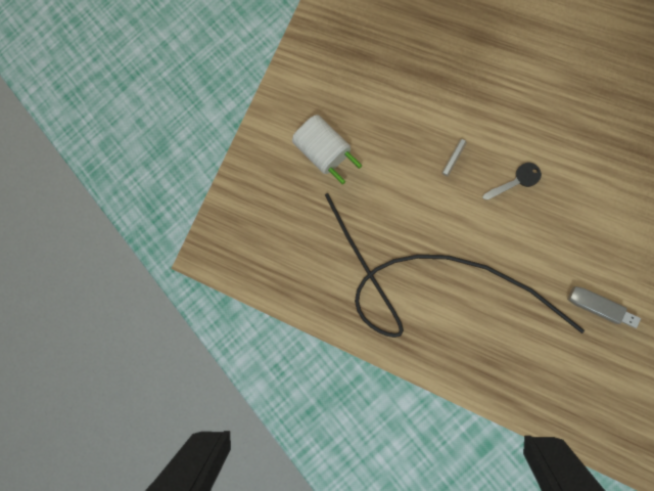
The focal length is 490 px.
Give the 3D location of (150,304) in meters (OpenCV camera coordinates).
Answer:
(-0.467, 0.157, 1.353)

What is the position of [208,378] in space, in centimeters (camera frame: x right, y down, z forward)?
(-30.1, 34.3, 129.3)

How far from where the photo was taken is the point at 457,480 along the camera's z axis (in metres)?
0.370

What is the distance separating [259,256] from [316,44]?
0.195m

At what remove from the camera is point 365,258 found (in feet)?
1.336

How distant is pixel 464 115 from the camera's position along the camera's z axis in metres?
0.409

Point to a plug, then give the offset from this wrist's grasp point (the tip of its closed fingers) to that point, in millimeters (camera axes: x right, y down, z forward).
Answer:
(602,307), offset (195, 2, 244)

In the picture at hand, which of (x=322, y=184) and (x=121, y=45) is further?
(x=121, y=45)

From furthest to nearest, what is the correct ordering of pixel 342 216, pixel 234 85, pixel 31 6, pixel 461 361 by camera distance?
pixel 31 6 → pixel 234 85 → pixel 342 216 → pixel 461 361

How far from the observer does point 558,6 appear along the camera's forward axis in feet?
1.334

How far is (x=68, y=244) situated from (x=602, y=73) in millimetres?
1402

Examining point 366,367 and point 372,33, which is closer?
point 366,367

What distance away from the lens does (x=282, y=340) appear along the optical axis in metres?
0.411

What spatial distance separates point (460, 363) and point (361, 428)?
0.093 metres

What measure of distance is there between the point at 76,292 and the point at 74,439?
1.261 ft

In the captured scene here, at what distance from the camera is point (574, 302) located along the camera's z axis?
0.362m

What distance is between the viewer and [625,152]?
14.94 inches

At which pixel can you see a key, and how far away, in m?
(521, 179), 0.389 m

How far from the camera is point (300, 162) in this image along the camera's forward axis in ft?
1.410
